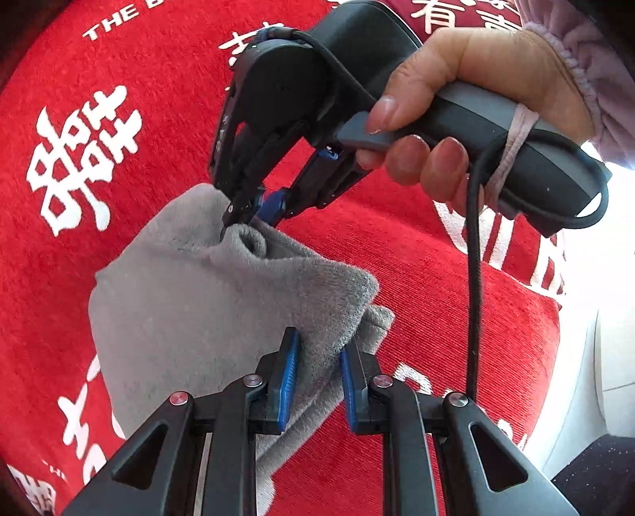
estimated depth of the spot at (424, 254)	20.6 cm
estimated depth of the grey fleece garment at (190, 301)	15.9 cm
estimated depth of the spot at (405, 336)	16.7 cm
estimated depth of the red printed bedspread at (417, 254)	20.7 cm
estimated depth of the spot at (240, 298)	14.7 cm
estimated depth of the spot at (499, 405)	12.9 cm
